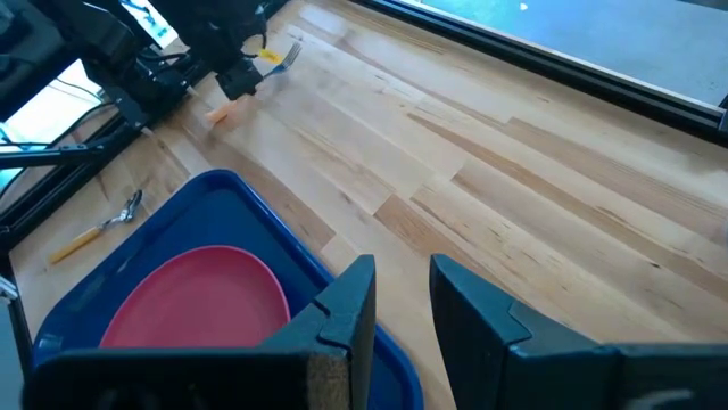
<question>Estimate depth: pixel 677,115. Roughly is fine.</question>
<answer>15 in</answer>
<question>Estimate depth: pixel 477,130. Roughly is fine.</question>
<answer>18 in</answer>
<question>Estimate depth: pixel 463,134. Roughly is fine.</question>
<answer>18 in</answer>
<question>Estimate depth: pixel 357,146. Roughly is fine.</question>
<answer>20 in</answer>
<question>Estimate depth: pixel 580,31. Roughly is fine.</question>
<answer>55 in</answer>
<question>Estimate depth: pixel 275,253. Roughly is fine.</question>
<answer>18 in</answer>
